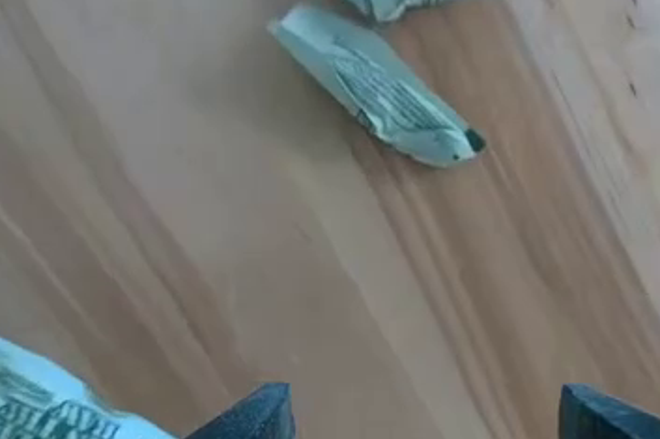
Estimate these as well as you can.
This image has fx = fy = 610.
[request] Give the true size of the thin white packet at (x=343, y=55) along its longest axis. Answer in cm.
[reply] 5.9
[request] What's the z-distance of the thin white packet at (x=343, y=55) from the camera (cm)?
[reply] 15.7
